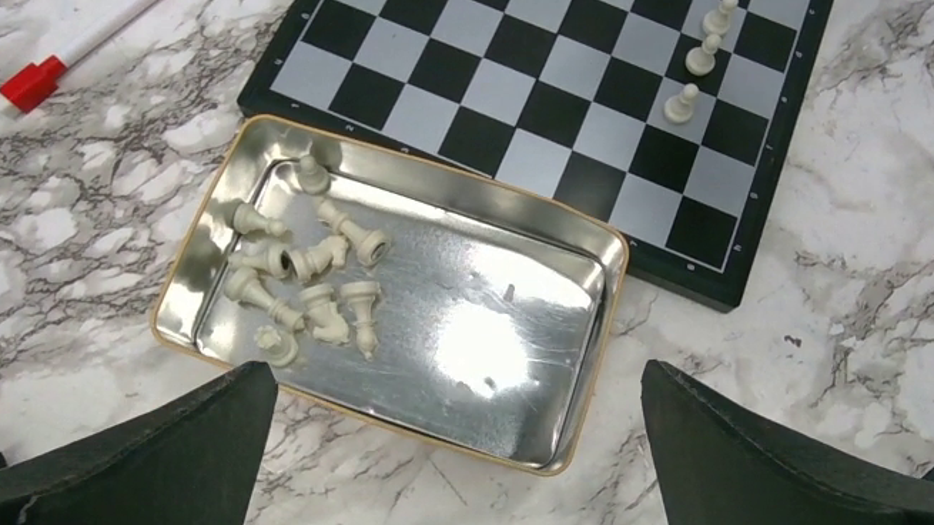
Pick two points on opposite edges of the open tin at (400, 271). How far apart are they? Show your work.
True size ≈ 12.7 cm
Edge pixels: (353, 413), (436, 164)
Size in the image = sqrt((436 - 353)^2 + (413 - 164)^2) = 262 px
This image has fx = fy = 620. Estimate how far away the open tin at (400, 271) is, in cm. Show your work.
Distance = focal length * true size / size in the image = 620 * 12.7 / 262 = 30.1 cm
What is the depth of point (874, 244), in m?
0.344
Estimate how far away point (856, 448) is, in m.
0.317
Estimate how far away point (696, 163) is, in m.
0.331
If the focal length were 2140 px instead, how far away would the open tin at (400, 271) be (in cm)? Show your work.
Distance = focal length * true size / size in the image = 2140 * 12.7 / 262 = 103.7 cm
